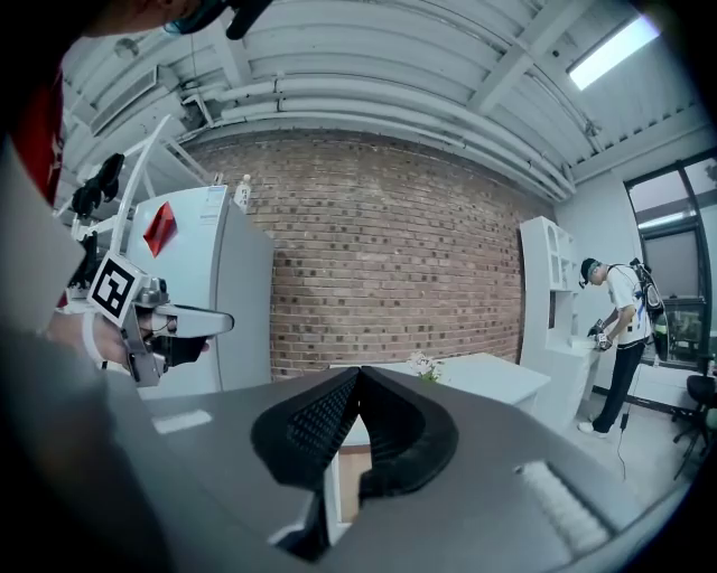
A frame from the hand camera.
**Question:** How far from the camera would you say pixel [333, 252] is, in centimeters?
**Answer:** About 105.2 centimeters from the camera.

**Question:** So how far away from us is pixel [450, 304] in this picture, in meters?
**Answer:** It's 1.139 meters away.

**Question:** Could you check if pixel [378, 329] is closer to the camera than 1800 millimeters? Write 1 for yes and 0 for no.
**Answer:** 1

